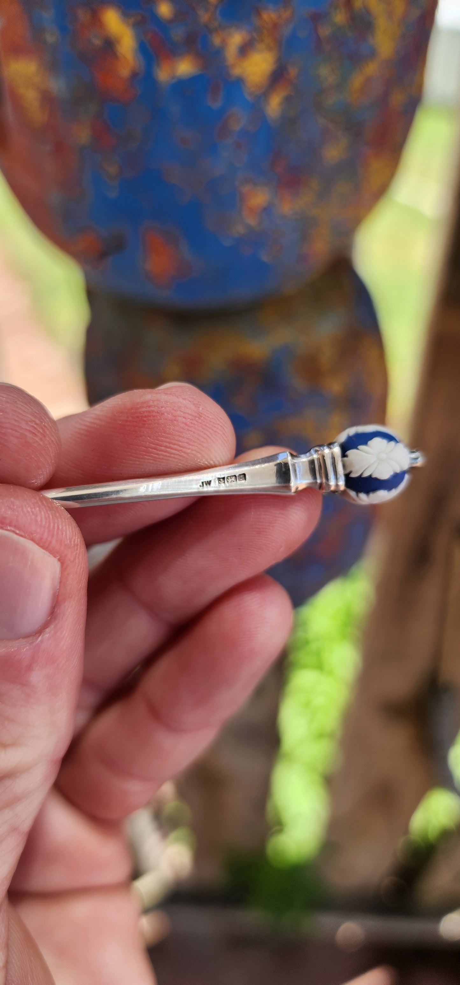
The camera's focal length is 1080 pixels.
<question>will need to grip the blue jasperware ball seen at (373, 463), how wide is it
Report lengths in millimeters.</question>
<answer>10 millimetres</answer>
